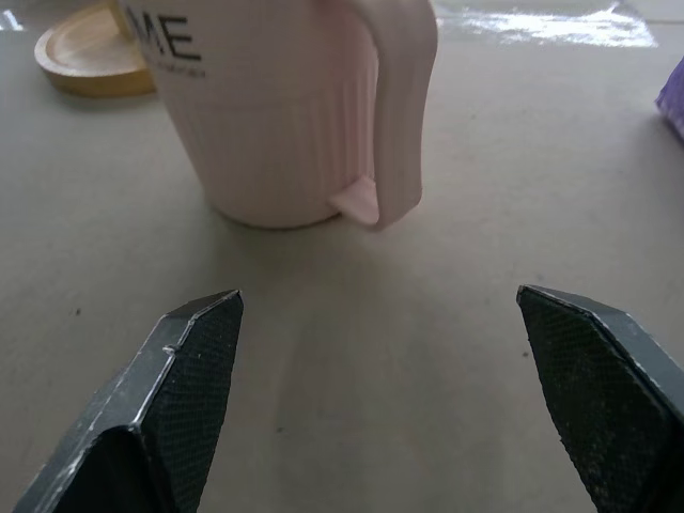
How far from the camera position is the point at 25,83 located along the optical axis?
0.247 meters

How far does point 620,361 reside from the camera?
0.064 meters

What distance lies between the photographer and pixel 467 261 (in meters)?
0.141

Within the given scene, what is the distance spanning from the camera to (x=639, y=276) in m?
0.131

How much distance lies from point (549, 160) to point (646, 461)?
134mm

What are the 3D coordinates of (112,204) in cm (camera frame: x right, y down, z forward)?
(-9.3, -2.1, 17.5)

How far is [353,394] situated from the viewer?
0.382ft

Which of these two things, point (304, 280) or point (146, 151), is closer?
point (304, 280)

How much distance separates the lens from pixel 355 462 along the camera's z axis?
0.106 meters

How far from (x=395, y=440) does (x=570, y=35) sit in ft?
0.745

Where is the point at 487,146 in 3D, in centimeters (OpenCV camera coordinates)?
(6.3, -4.6, 17.6)

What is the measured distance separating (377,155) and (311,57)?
0.102 feet

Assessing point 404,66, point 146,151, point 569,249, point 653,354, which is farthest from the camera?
point 146,151

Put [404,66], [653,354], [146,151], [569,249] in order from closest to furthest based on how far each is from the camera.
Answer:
[653,354] → [404,66] → [569,249] → [146,151]

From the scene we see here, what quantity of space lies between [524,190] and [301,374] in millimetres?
107

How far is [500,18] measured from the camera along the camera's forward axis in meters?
0.238

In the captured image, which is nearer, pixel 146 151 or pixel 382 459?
pixel 382 459

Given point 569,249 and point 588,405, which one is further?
point 569,249

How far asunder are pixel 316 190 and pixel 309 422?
0.248 ft

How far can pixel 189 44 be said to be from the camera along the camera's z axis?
10.6 cm

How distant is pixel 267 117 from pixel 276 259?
4.9 cm

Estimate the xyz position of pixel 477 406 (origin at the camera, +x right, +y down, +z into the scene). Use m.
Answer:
(0.037, 0.040, 0.110)

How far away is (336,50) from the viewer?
0.112 meters
